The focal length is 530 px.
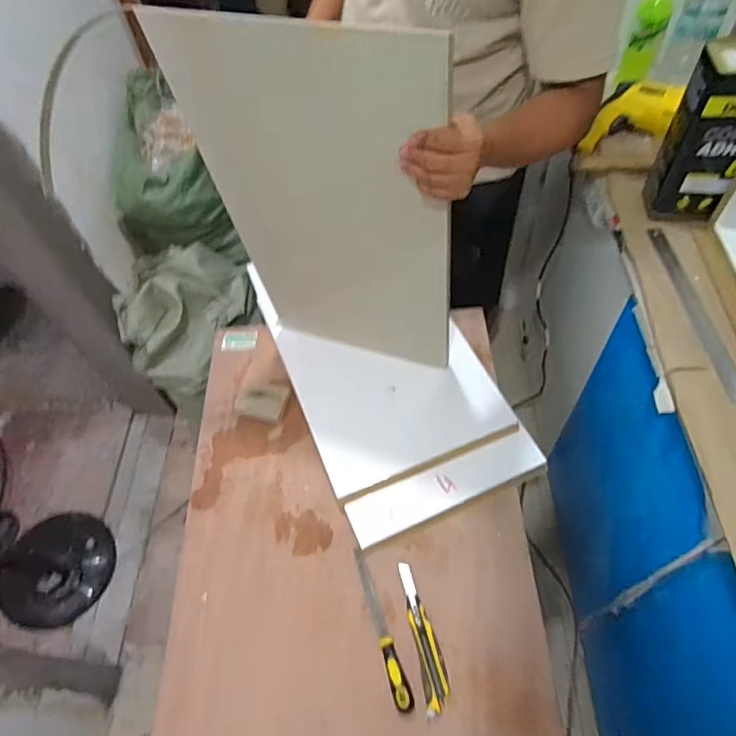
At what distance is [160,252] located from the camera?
1370 millimetres

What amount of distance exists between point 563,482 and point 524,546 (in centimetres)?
44.6

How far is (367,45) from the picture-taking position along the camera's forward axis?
0.713 m

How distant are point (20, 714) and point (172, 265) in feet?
3.221

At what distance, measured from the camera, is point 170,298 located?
1306 mm

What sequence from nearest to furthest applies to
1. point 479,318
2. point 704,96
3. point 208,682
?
point 704,96, point 208,682, point 479,318

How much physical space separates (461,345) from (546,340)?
1.147 feet

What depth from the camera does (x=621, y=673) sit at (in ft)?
3.378

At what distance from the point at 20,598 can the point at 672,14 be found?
2005mm

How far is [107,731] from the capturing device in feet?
3.970

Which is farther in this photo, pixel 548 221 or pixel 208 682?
pixel 548 221

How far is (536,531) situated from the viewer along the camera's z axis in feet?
4.619

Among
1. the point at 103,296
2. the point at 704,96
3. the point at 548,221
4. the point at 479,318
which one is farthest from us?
the point at 548,221

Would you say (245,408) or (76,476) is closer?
(245,408)

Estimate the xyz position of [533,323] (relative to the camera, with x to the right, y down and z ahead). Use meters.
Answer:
(0.434, -0.115, 1.389)

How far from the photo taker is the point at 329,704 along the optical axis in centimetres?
79.6

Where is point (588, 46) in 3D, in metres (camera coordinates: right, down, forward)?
(0.282, -0.412, 0.680)

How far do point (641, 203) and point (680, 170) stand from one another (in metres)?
0.077

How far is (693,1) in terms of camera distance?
996 mm

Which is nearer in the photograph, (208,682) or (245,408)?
(208,682)

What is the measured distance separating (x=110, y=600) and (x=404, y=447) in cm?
94.0

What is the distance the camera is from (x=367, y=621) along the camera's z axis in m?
0.862

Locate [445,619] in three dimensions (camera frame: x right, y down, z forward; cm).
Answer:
(12.5, 40.7, 84.8)
